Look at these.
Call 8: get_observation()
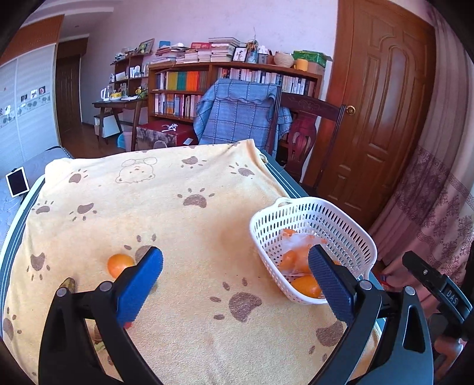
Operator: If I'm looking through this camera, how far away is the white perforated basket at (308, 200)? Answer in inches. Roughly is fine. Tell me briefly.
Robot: Approximately 12 inches.
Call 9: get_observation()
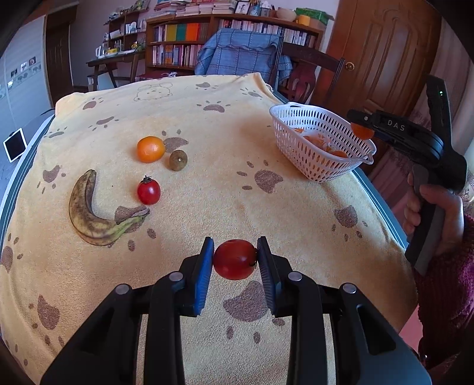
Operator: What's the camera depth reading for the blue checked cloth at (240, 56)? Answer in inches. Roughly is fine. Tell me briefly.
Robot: Approximately 37 inches.
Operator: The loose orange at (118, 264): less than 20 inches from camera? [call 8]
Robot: Yes.
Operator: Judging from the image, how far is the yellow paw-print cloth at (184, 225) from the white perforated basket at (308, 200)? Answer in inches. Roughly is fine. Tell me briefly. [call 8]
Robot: Estimated: 9 inches.
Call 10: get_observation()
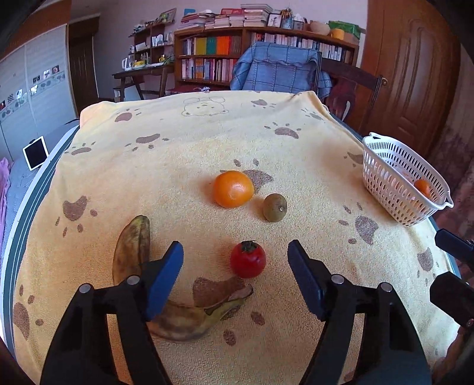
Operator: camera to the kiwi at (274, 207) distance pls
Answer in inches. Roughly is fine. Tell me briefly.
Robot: 7 inches.
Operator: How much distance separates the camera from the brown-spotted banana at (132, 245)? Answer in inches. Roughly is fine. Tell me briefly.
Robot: It's 5 inches away.
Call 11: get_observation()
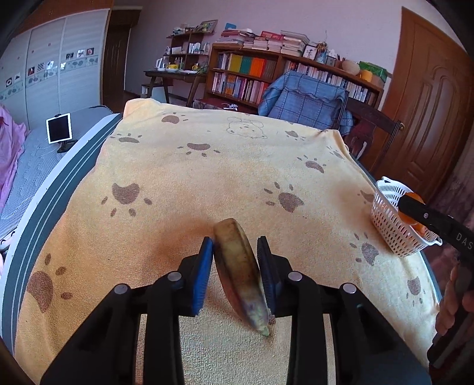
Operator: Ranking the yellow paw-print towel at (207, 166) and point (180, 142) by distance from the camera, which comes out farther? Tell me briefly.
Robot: Point (180, 142) is the more distant one.
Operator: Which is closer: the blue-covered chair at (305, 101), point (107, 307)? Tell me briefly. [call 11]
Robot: It looks like point (107, 307) is nearer.
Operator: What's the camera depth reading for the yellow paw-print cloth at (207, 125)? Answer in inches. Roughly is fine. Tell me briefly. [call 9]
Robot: It's about 13 inches away.
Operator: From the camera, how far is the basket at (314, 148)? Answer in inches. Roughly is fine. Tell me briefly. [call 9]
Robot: 8 inches from the camera.
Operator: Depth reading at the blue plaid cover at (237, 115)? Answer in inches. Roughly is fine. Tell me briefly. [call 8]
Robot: 43 inches from the camera.
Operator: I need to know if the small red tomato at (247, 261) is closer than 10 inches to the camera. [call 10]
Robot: Yes.
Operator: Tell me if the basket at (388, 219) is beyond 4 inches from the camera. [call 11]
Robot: Yes.
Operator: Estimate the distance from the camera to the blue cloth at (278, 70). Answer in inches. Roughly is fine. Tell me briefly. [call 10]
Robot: Close to 36 inches.
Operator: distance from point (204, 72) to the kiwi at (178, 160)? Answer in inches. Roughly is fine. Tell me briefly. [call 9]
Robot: Close to 47 inches.
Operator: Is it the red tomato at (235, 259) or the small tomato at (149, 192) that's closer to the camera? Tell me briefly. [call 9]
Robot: The red tomato sits closer.
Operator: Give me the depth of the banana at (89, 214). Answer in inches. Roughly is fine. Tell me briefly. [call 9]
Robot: Approximately 6 inches.
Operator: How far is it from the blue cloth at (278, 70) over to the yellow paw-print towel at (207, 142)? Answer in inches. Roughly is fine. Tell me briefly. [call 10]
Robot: Somewhere around 39 inches.
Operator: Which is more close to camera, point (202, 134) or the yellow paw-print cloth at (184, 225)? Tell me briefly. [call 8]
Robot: The yellow paw-print cloth at (184, 225) is in front.
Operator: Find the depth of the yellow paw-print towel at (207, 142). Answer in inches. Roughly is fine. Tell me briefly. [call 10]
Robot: It's roughly 10 inches from the lens.
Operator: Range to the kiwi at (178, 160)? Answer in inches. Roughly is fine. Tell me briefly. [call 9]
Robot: 9 inches, roughly.
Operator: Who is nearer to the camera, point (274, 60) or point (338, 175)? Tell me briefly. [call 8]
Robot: point (274, 60)
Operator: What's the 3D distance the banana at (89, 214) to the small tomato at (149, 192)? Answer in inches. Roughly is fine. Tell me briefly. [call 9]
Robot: Close to 3 inches.
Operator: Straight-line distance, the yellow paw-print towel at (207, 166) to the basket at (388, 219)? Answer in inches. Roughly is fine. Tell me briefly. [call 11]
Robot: About 12 inches, straight-line.
